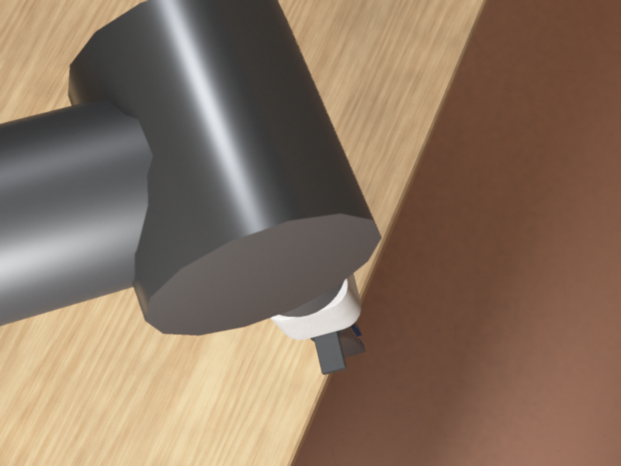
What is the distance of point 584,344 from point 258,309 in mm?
1178

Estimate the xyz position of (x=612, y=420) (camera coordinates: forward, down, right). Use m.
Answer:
(1.552, 0.239, 0.384)

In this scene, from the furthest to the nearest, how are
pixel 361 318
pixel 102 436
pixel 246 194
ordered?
pixel 361 318, pixel 102 436, pixel 246 194

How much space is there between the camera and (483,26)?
5.842 feet

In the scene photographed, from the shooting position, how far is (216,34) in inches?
17.40

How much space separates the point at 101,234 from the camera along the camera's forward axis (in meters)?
0.428

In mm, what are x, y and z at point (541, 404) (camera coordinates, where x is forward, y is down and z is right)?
(1559, 219, 296)

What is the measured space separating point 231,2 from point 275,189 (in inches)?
3.19

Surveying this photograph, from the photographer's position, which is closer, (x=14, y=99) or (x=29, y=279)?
(x=29, y=279)

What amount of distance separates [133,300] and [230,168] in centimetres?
48.6

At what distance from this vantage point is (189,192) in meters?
0.421

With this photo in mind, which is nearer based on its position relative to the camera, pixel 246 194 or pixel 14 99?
pixel 246 194

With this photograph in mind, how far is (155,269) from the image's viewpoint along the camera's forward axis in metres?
0.427

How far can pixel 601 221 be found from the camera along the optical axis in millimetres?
1660

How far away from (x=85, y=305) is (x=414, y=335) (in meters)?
0.771

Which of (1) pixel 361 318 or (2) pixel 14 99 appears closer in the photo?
(2) pixel 14 99

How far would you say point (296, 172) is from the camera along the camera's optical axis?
1.394 ft

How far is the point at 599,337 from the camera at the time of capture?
5.233ft

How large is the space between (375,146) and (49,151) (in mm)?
535

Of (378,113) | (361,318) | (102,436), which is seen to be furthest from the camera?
(361,318)

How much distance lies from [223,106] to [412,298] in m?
1.203

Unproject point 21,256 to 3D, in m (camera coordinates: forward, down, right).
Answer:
(0.421, 0.008, -0.100)

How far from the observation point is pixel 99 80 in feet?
1.479
